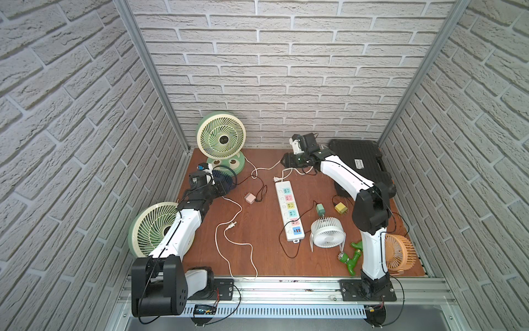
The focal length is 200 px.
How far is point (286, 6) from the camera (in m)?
0.718
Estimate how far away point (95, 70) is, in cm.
61.0
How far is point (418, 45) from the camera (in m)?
0.819
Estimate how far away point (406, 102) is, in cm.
98.4
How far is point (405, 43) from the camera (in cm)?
81.6
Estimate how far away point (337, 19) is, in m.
0.749
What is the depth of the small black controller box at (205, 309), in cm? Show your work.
Physical span ≈ 8.4 cm
Opposite edges: (194, 309), (216, 309)
Span in the image = 216 - 194 = 22 px
Distance = focal length · physical span / span in the image = 200 · 8.4 / 22 = 76.4 cm
